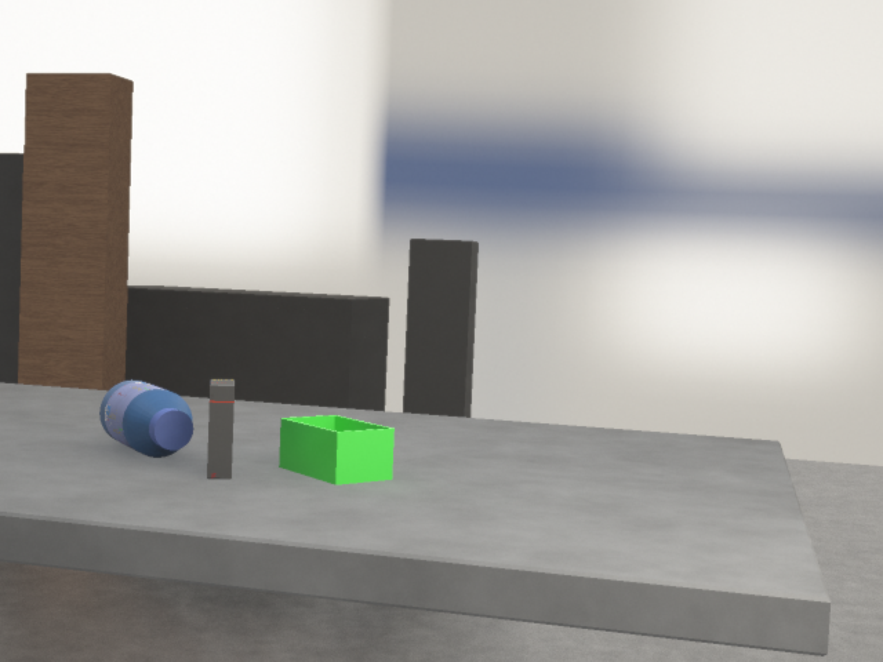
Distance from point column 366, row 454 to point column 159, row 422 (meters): 0.158
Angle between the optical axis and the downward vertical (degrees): 87
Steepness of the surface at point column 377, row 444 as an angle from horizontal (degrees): 90
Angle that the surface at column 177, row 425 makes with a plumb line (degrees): 0
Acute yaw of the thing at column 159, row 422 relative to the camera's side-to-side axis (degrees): 59
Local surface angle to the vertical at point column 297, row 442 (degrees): 0
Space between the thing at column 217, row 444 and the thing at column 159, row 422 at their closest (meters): 0.025
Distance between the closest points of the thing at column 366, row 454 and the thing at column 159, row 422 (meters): 0.065
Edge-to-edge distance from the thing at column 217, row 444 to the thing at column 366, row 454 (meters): 0.038
